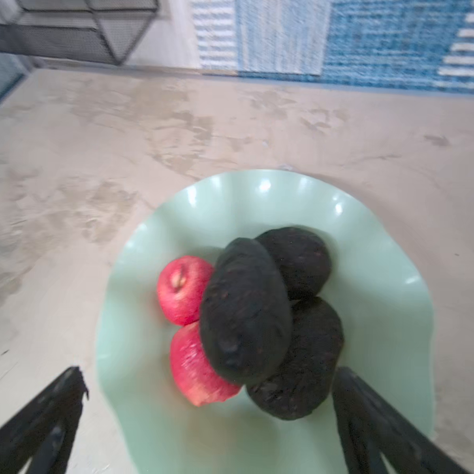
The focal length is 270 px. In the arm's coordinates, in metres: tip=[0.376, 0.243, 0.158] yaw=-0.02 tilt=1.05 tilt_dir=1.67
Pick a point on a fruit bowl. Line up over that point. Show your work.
Fruit bowl: at (226, 437)
Going straight down, the gripper lands at: (240, 401)
Gap right in the picture ≈ -0.008 m
Gap up in the picture ≈ -0.019 m
Picture right, in the arm's axes = (cos(yaw), sin(yaw)) = (cos(-0.02), sin(-0.02)) = (1.000, -0.020)
Picture up, in the arm's axes = (-sin(yaw), cos(yaw)) = (0.020, 1.000)
Move = gap right · picture right + gap up · picture up = -0.008 · (1.000, -0.020) + (-0.019) · (0.020, 1.000) = (-0.008, -0.019) m
New position = tip + move = (0.376, 0.243) + (-0.008, -0.019) = (0.368, 0.224) m
Length of the move = √((-0.008)² + (-0.019)²) = 0.021 m
Lined up to begin with (within 0.02 m)? 0.021 ≥ 0.02, so no
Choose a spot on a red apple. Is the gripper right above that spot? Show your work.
Red apple: at (202, 386)
Going straight down, the gripper lands at: (240, 401)
Gap right in the picture ≈ -0.021 m
Gap up in the picture ≈ 0.008 m
Picture right, in the arm's axes = (cos(yaw), sin(yaw)) = (cos(-0.02), sin(-0.02)) = (1.000, -0.020)
Picture up, in the arm's axes = (-sin(yaw), cos(yaw)) = (0.020, 1.000)
Move = gap right · picture right + gap up · picture up = -0.021 · (1.000, -0.020) + 0.008 · (0.020, 1.000) = (-0.021, 0.008) m
New position = tip + move = (0.376, 0.243) + (-0.021, 0.008) = (0.355, 0.251) m
Length of the move = √((-0.021)² + 0.008²) = 0.022 m
Lined up (within 0.02 m)? 0.022 ≥ 0.02, so no
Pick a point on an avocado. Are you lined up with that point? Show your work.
Avocado: at (245, 310)
Going straight down, the gripper lands at: (240, 401)
Gap right in the picture ≈ 0.014 m
Gap up in the picture ≈ 0.039 m
Picture right, in the arm's axes = (cos(yaw), sin(yaw)) = (cos(-0.02), sin(-0.02)) = (1.000, -0.020)
Picture up, in the arm's axes = (-sin(yaw), cos(yaw)) = (0.020, 1.000)
Move = gap right · picture right + gap up · picture up = 0.014 · (1.000, -0.020) + 0.039 · (0.020, 1.000) = (0.015, 0.039) m
New position = tip + move = (0.376, 0.243) + (0.015, 0.039) = (0.391, 0.282) m
Length of the move = √(0.015² + 0.039²) = 0.042 m
Lined up (within 0.02 m)? 0.042 ≥ 0.02, so no
